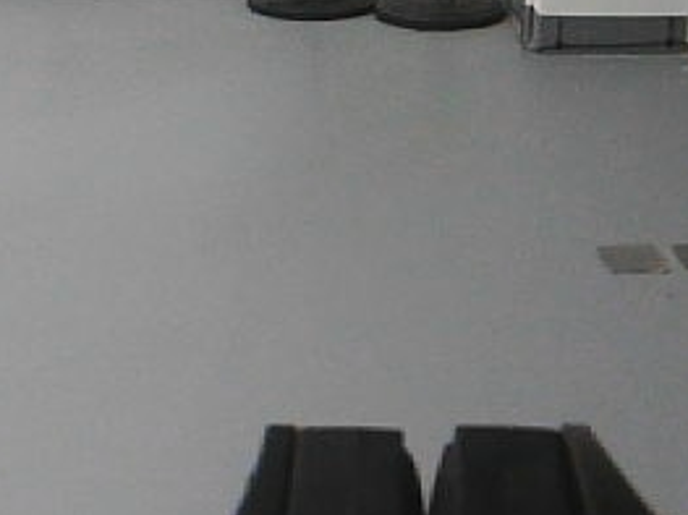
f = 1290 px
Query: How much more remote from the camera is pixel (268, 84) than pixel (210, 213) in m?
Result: 0.69
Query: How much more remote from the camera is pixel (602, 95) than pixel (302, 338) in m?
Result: 1.04
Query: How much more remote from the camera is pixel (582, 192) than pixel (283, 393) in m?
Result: 0.66
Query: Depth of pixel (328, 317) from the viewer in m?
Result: 2.10
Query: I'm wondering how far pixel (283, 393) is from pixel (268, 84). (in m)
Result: 1.43
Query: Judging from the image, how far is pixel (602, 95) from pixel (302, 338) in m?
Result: 1.35
